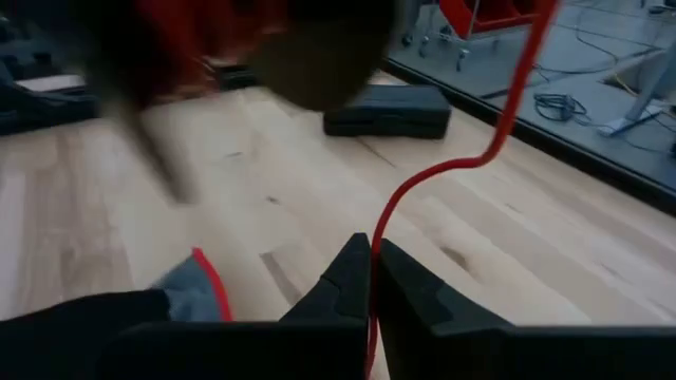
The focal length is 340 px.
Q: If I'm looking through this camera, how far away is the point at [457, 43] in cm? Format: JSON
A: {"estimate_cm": 299.4}
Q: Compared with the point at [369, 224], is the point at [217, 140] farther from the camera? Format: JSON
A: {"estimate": true}
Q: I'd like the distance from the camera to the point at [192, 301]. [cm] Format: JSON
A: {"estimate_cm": 21.8}
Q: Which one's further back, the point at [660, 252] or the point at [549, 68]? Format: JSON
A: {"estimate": "point at [549, 68]"}
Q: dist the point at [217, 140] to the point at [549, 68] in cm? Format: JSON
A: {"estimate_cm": 333.5}
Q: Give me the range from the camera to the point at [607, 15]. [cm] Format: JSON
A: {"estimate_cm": 393.6}
